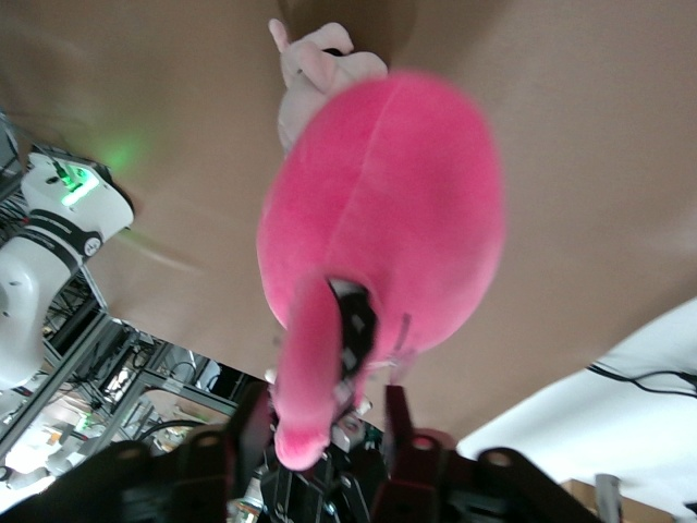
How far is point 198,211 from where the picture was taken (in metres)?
0.812

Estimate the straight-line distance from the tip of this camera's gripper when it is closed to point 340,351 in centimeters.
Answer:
3.3

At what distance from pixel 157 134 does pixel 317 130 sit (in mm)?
532

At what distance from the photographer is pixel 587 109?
1.447 feet

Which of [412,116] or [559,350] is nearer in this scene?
[412,116]

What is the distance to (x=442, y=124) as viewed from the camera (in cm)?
25.4

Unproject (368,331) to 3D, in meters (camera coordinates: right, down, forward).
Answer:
(0.008, 0.030, 0.197)

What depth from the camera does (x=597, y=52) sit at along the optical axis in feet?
1.306

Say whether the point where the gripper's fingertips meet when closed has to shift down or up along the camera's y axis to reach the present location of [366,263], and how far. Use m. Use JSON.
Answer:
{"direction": "up", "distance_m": 0.064}

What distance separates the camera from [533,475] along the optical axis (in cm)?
10.3

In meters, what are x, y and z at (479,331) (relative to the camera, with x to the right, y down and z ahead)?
(0.247, 0.127, 0.813)

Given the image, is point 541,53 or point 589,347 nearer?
point 541,53

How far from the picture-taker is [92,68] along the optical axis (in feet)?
2.036

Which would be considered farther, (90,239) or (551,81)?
(90,239)

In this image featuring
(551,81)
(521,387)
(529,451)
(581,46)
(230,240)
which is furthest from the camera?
(529,451)

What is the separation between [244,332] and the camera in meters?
1.184

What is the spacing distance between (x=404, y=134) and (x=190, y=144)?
0.533 meters

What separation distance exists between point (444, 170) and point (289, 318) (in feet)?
0.406

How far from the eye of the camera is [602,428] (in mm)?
948

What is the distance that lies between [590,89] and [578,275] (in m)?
0.291

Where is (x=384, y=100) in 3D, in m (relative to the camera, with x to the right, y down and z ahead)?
(0.020, -0.100, 0.254)

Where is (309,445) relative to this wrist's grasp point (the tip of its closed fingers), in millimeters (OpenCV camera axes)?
(-7, 13, 12)

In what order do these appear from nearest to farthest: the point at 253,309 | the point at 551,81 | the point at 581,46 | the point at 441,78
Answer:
the point at 581,46, the point at 551,81, the point at 441,78, the point at 253,309

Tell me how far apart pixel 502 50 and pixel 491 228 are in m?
0.265

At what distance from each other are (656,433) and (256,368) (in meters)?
1.079

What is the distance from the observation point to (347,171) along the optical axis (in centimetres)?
23.8

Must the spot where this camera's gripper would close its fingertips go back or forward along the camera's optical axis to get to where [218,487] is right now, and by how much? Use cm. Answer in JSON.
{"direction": "back", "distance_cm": 7.2}
